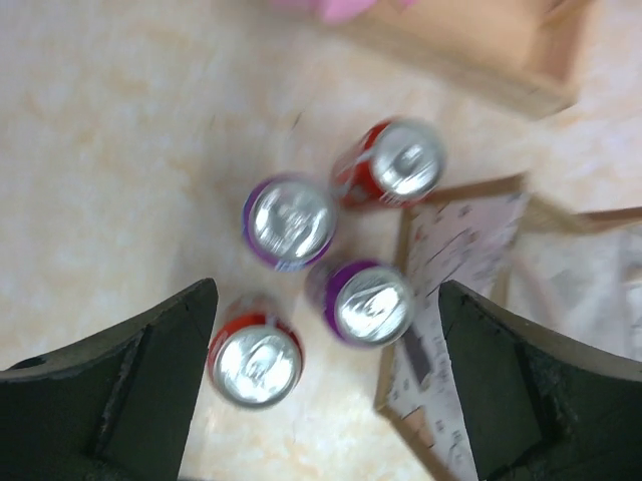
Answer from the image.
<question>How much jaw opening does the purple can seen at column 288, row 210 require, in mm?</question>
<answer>roughly 63 mm</answer>
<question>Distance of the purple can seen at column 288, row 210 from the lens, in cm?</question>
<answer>The depth is 25.6 cm.</answer>
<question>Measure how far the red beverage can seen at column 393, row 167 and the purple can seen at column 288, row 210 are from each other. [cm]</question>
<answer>I'd say 7.8 cm.</answer>
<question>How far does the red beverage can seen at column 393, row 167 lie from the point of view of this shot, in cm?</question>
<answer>The depth is 26.9 cm.</answer>
